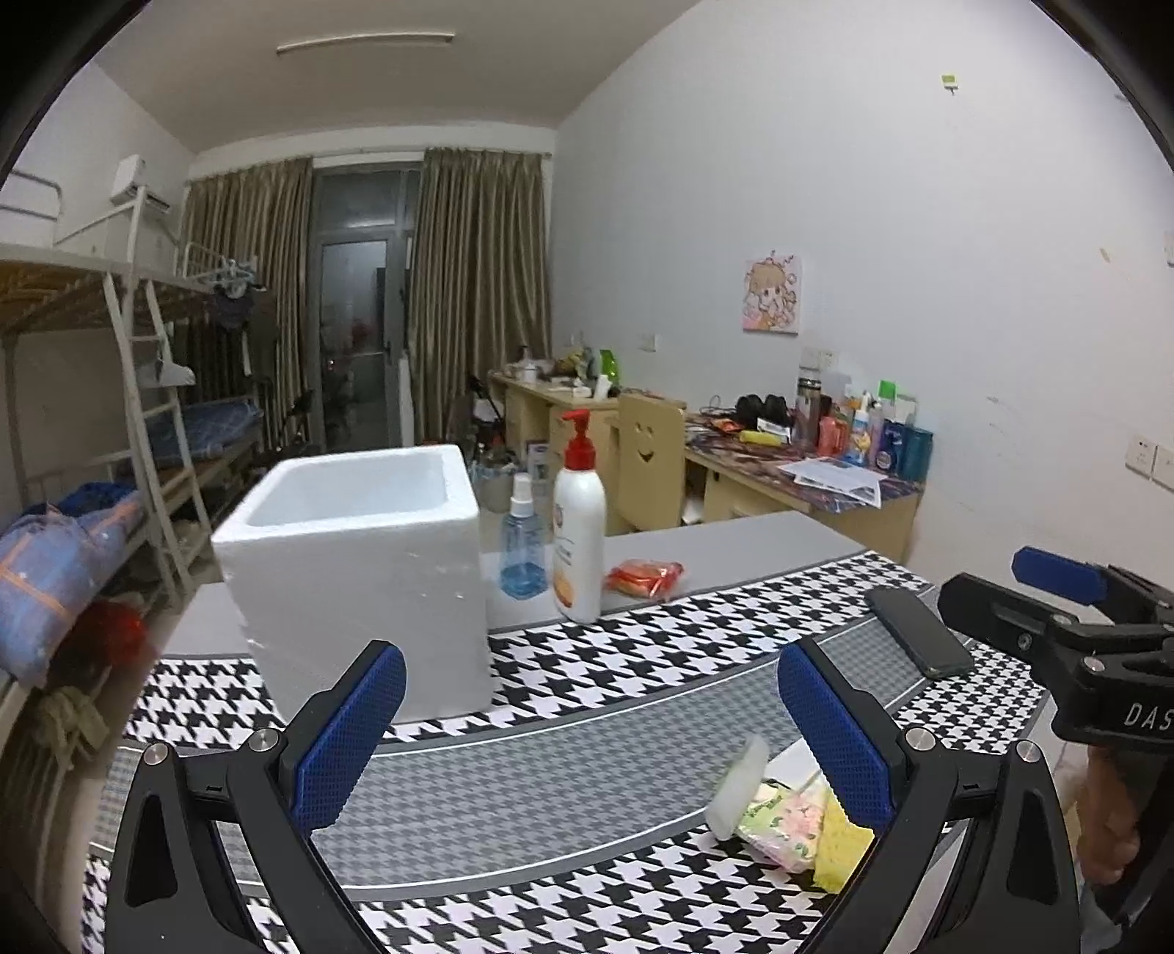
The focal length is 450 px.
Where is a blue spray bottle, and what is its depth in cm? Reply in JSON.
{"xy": [523, 539], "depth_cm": 44.4}
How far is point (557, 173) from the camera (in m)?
3.116
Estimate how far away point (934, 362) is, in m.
0.938
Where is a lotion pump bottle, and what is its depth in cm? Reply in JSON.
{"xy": [579, 521], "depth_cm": 38.7}
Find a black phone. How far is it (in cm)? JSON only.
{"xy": [916, 630], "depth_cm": 37.9}
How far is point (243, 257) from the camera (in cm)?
237.2
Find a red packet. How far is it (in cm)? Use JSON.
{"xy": [646, 577], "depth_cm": 47.2}
